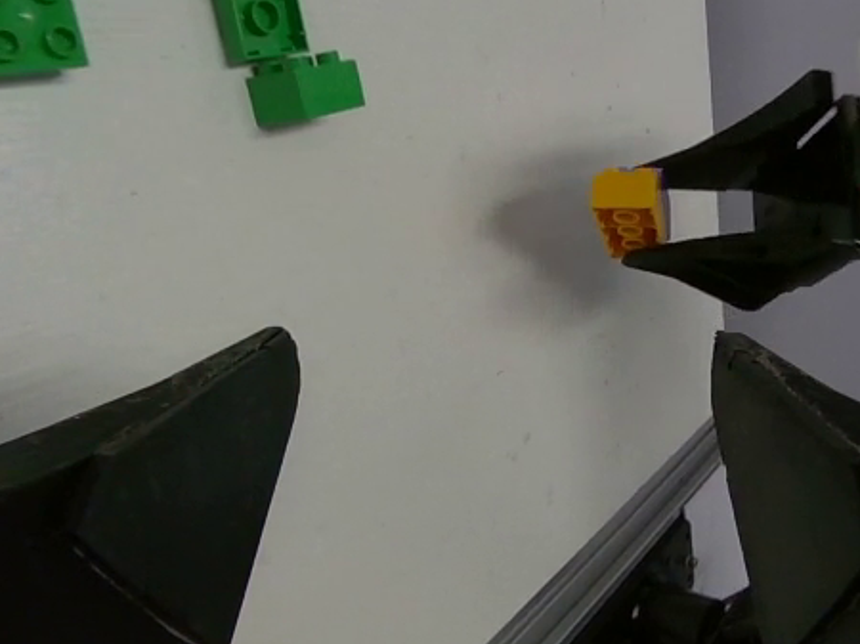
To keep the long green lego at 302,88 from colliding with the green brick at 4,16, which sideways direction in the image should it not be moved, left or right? left
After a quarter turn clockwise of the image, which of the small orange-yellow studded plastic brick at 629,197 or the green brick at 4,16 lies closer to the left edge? the small orange-yellow studded plastic brick
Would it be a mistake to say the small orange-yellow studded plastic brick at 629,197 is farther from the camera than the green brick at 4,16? no
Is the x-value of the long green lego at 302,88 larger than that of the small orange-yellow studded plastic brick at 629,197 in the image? no
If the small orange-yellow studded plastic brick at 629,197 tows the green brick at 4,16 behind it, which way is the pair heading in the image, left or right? right
